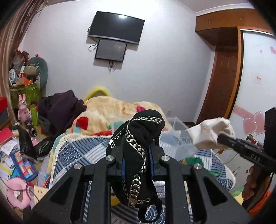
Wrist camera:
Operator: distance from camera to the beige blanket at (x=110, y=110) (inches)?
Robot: 29.4 in
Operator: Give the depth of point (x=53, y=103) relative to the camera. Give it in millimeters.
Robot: 558 mm
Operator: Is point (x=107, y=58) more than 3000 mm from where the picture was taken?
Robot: no
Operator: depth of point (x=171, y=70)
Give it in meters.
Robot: 1.673 m
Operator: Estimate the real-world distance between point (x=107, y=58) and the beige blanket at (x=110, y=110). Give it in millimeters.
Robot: 889 mm
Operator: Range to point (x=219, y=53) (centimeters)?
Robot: 158.2 cm
